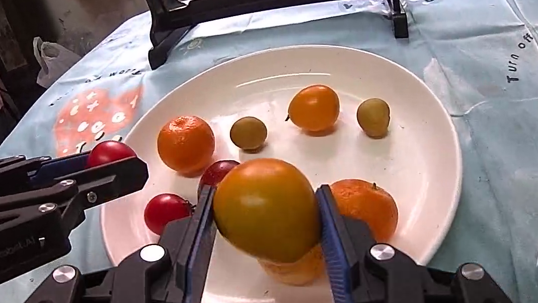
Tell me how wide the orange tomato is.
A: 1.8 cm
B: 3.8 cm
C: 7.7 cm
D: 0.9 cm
B
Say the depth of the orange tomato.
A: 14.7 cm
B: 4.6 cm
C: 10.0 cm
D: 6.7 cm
C
